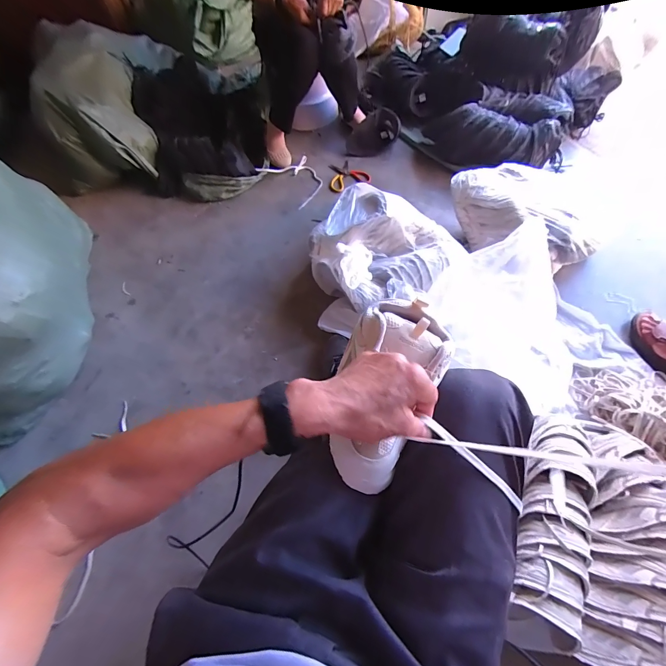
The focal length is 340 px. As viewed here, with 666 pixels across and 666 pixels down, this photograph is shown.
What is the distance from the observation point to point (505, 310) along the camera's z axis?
0.903 metres

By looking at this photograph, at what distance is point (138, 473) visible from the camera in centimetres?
23.6

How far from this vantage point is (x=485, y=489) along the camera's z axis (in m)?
0.344

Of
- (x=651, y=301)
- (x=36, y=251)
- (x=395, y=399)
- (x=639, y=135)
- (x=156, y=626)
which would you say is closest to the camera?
(x=395, y=399)

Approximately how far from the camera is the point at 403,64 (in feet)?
4.797

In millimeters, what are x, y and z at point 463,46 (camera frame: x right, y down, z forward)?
(547, -1198, 1446)

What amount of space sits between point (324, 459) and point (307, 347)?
627 millimetres

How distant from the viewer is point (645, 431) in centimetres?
80.2

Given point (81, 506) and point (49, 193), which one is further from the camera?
point (49, 193)

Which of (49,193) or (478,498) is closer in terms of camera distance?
(478,498)

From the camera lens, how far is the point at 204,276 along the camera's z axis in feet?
3.789

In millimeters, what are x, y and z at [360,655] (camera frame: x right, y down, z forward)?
(26, 303, 312)

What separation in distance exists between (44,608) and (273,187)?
1.392 metres

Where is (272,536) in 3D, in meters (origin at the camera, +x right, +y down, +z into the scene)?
(-0.065, 0.219, 0.359)

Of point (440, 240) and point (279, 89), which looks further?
point (279, 89)

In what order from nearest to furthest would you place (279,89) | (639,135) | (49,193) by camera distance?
(49,193) → (279,89) → (639,135)

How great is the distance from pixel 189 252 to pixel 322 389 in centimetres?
106.3

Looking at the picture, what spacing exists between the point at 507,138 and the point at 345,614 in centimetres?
145.8

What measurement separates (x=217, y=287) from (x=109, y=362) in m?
0.401

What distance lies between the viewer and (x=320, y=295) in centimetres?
107.1

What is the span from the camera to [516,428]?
0.371 m

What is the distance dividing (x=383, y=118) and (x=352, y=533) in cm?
151.1

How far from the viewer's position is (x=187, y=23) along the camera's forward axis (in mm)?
1523
